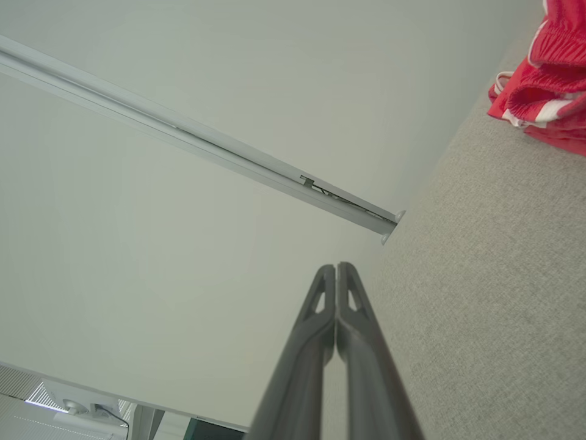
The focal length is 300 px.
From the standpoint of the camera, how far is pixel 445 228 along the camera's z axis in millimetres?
293

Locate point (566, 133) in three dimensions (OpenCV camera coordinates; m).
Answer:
(0.186, -0.060, 0.185)

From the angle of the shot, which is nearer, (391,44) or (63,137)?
(391,44)

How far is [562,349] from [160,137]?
31.71 inches

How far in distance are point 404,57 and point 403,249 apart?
0.461m

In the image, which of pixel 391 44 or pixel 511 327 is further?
pixel 391 44

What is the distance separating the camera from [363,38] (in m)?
0.620

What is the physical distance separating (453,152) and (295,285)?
0.618 meters

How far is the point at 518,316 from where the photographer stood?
0.557ft

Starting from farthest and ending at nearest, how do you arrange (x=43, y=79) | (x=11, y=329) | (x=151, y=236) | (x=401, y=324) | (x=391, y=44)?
(x=11, y=329) → (x=151, y=236) → (x=43, y=79) → (x=391, y=44) → (x=401, y=324)

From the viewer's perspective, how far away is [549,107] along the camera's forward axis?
16.9cm

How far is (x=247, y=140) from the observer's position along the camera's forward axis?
73.4cm

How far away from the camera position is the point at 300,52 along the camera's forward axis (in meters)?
0.647

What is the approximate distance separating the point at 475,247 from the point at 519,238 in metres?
0.041

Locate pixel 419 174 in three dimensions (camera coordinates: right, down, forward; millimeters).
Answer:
(308, -112, 709)

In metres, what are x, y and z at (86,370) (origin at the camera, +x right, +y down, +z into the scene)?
(-0.746, 0.545, 1.116)

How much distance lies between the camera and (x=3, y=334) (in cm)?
108.1

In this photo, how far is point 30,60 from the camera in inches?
27.52

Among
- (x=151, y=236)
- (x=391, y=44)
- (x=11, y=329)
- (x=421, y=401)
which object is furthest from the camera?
(x=11, y=329)

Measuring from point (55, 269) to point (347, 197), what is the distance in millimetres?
878

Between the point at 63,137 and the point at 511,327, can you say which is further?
the point at 63,137

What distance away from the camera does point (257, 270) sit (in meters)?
0.873

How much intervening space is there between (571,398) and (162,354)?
1156 millimetres
